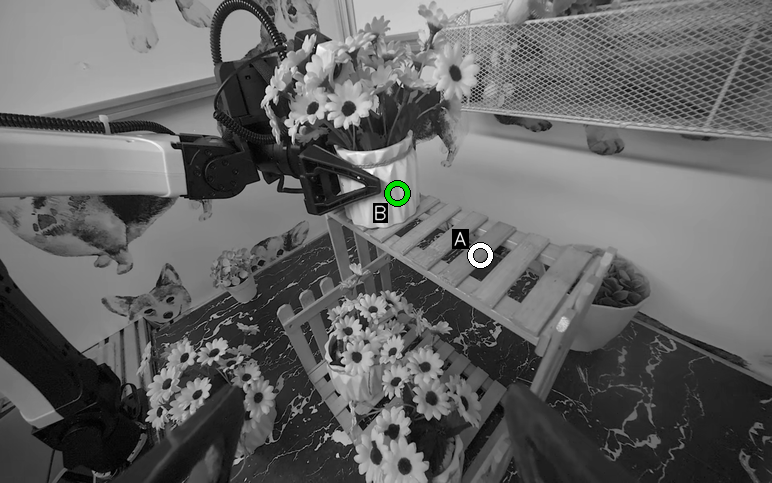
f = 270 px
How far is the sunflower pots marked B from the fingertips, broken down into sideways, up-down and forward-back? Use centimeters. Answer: right 2.2 cm / up 0.5 cm / forward 21.9 cm
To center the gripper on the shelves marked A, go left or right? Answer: right
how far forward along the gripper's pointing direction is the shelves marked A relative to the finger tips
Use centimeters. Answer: 15.3 cm
